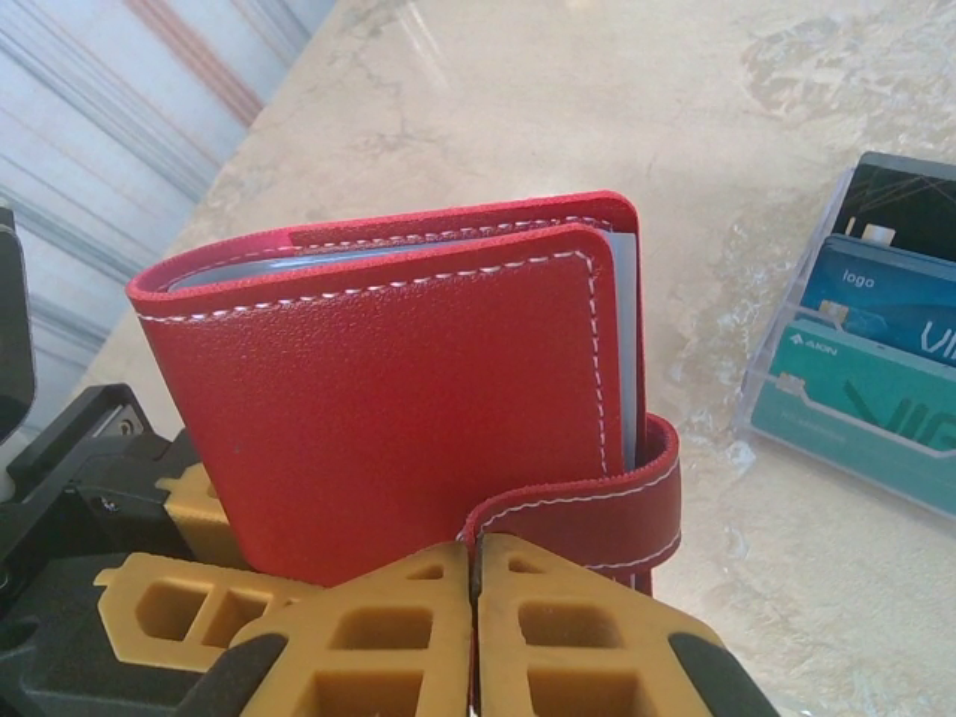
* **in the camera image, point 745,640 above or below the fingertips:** below
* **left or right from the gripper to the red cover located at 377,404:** left
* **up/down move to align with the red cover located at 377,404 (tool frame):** up 2.7 cm
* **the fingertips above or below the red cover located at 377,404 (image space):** below
